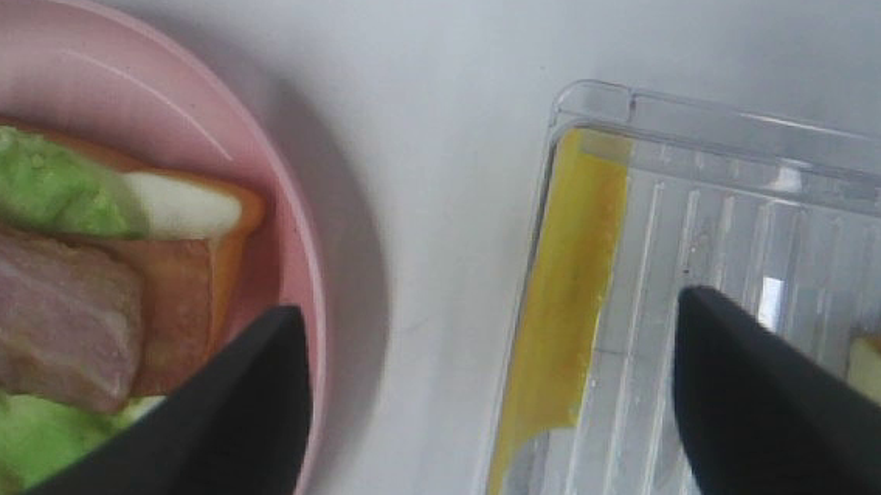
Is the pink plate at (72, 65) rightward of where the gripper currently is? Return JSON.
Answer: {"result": false}
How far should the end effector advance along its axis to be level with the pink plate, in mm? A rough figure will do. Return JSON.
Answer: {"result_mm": 141}
